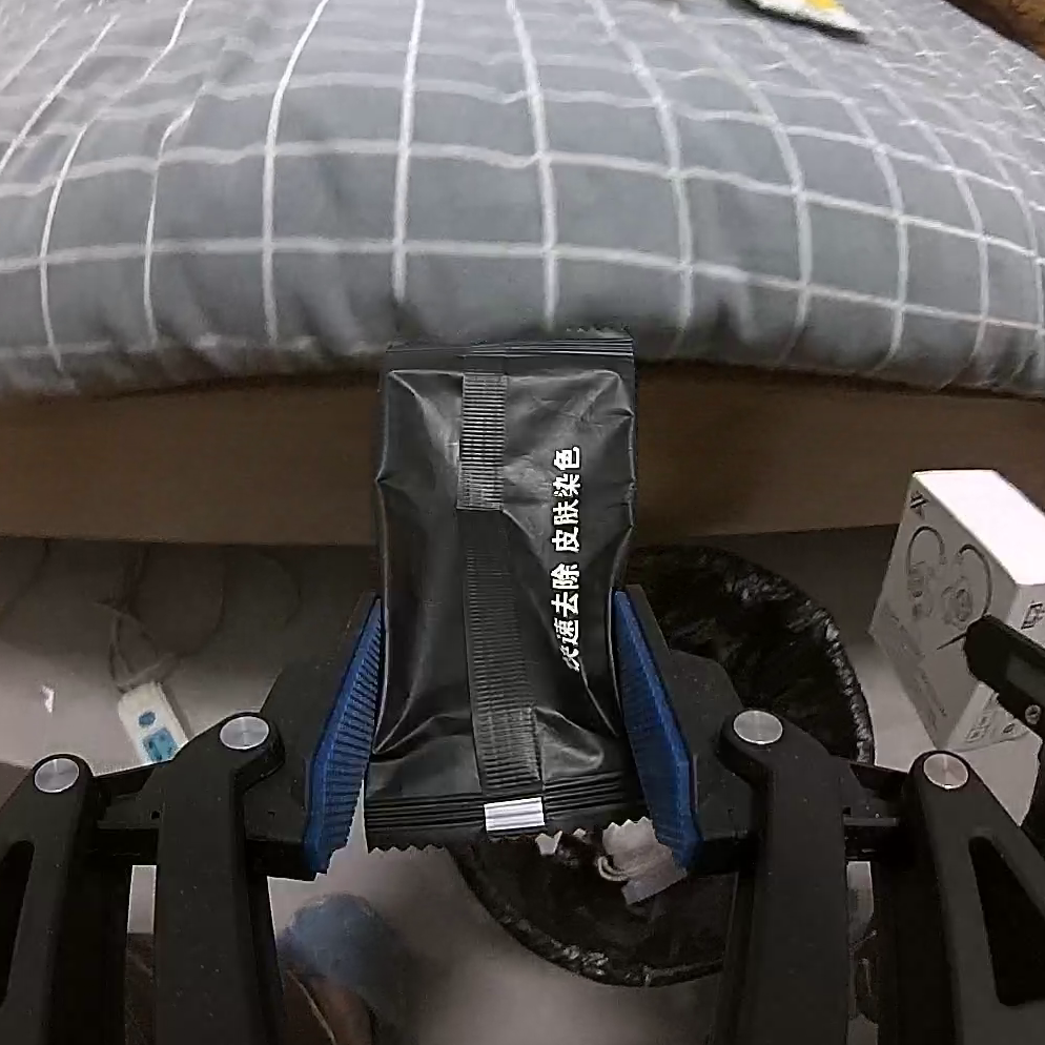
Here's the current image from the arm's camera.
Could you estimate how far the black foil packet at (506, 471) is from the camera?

Its depth is about 13.2 centimetres.

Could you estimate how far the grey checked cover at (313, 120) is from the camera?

Its depth is about 20.5 centimetres.

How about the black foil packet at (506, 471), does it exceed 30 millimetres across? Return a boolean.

true

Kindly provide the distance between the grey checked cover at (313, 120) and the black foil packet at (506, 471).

It's about 16.0 centimetres.

